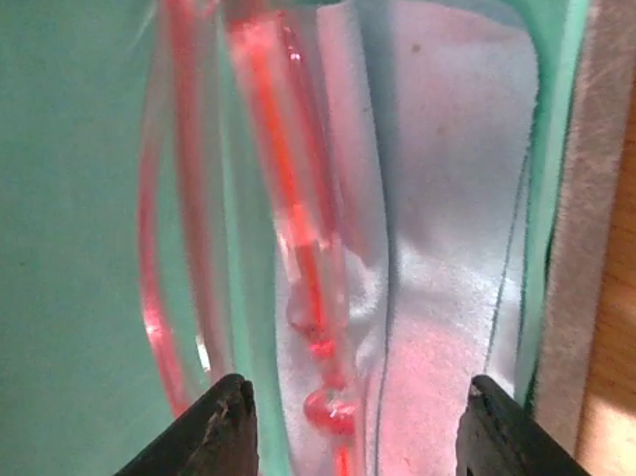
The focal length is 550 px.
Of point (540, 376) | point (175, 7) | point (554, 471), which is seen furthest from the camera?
point (175, 7)

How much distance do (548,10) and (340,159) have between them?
45 mm

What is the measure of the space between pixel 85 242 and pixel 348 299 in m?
0.052

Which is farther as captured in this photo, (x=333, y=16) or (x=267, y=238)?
(x=267, y=238)

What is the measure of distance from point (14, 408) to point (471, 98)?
0.313ft

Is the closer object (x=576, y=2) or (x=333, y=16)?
(x=576, y=2)

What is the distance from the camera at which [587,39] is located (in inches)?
2.65

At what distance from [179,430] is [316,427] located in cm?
6.5

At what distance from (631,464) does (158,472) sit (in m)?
0.076

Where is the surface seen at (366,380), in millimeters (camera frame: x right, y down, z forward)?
(11, 30, 118)

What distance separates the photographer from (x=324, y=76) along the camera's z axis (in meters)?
0.100

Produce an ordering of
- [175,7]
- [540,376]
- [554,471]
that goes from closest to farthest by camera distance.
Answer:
[554,471], [540,376], [175,7]

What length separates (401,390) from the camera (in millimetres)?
114

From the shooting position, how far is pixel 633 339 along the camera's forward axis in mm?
83

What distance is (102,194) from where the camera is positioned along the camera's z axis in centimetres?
10.4

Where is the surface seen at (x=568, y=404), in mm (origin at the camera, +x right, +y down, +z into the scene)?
(41, 27, 89)

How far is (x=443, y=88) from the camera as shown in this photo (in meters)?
0.089

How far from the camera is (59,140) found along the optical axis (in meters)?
0.095

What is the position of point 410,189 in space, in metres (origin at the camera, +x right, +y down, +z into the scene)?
(0.017, -0.009, 0.100)

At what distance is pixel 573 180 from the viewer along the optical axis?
73 mm

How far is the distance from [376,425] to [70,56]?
0.311ft

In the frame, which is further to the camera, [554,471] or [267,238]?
[267,238]

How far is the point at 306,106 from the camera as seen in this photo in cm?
10.4
